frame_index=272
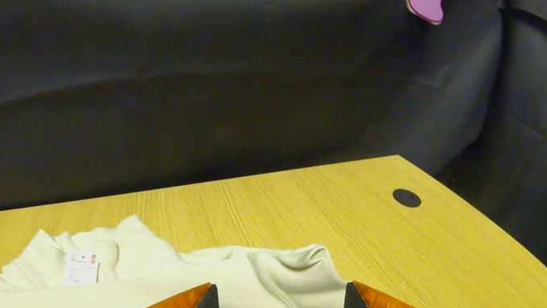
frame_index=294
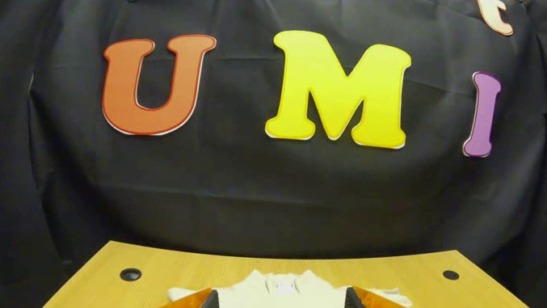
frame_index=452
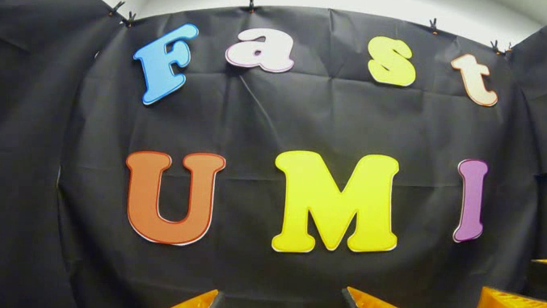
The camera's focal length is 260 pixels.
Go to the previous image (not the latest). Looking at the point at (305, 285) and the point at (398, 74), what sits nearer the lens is the point at (305, 285).
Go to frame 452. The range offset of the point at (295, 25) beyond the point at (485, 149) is 18 centimeters.
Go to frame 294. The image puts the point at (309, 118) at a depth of 57 centimeters.
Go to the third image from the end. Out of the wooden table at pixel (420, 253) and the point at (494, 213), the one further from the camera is the point at (494, 213).
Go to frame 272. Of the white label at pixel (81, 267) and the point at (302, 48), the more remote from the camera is the point at (302, 48).
